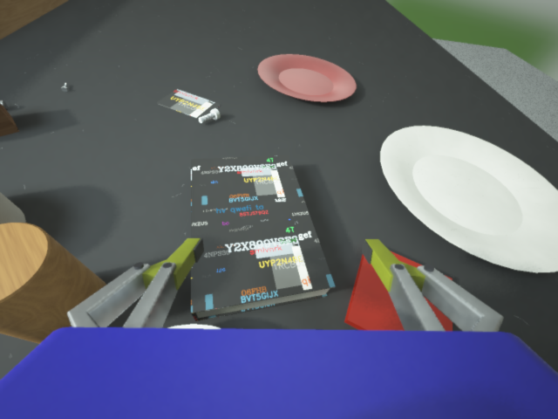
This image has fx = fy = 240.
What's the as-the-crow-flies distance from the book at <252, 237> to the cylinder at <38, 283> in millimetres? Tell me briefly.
Best guess: 144 mm.
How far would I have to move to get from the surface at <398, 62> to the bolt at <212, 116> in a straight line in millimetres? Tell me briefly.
Close to 556 mm.
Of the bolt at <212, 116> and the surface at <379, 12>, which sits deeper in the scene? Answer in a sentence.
The surface at <379, 12> is the more distant one.
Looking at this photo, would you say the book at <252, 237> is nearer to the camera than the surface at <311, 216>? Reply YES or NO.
YES
